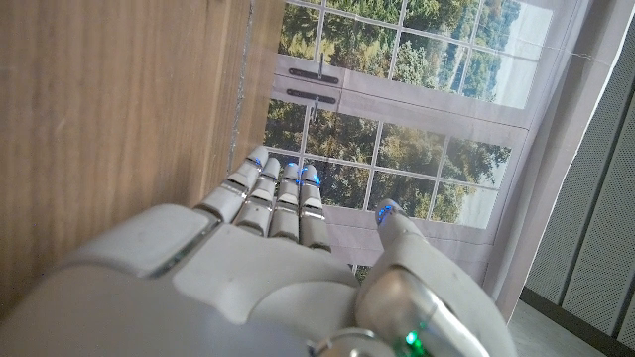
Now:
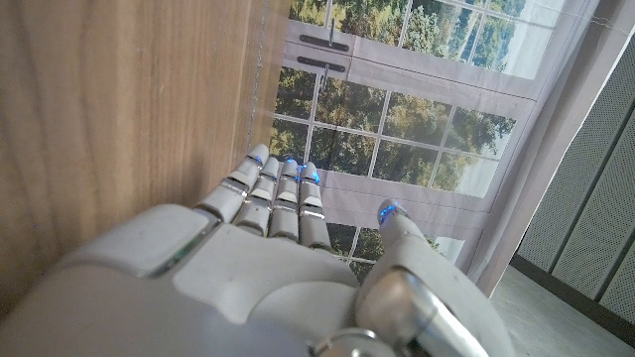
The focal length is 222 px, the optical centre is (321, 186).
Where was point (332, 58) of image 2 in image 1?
[322, 90]
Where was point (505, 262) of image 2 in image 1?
[515, 296]
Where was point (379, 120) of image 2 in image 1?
[372, 151]
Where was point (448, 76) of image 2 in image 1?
[440, 107]
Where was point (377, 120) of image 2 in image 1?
[370, 151]
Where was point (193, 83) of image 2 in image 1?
[132, 117]
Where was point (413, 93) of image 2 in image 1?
[405, 124]
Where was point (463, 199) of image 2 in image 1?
[464, 231]
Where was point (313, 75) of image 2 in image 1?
[302, 107]
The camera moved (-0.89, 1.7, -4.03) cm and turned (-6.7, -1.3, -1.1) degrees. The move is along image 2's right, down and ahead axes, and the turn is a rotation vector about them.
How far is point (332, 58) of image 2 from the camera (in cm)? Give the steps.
In image 1: (322, 90)
Lens distortion: small, but non-square pixels can throw off triangulation
Depth ≈ 57.7 cm
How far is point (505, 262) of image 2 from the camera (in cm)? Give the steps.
In image 1: (515, 296)
Lens distortion: small, but non-square pixels can throw off triangulation
Depth ≈ 78.9 cm
